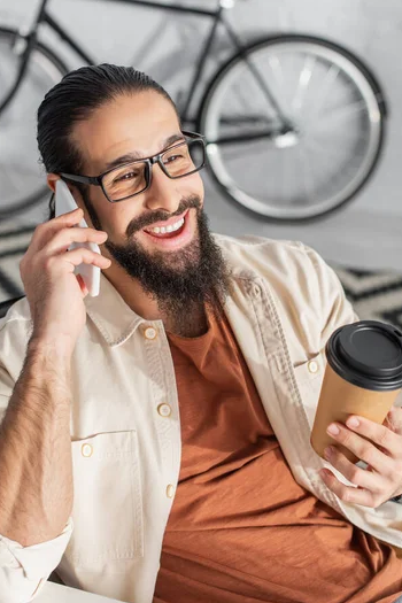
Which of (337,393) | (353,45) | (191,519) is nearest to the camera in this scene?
(337,393)

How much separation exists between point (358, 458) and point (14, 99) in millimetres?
2721

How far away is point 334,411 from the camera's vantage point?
1186mm

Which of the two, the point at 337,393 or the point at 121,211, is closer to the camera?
the point at 337,393

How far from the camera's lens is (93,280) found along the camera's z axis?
1.31 m

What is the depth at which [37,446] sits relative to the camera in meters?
1.21

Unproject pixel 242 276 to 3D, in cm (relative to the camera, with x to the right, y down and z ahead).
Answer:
(8, -5, 160)

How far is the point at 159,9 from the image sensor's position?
3.36 meters

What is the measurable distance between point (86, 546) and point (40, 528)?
177 mm

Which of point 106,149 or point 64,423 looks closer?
point 64,423

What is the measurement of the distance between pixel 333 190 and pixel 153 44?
96 cm

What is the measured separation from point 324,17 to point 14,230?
4.92 ft

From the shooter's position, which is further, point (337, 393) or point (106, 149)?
point (106, 149)

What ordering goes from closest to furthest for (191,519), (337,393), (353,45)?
(337,393)
(191,519)
(353,45)

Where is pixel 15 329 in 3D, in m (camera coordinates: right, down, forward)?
(-0.31, 0.05, 1.41)

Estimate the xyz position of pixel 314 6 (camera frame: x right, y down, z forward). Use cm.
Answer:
(43, -113, 328)

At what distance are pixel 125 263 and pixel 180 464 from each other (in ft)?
1.23

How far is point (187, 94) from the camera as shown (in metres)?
3.50

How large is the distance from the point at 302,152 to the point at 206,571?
2502 millimetres

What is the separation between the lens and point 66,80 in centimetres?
154

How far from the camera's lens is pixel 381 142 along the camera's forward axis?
339 centimetres

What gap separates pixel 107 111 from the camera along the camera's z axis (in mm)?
1489

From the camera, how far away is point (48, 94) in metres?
1.56
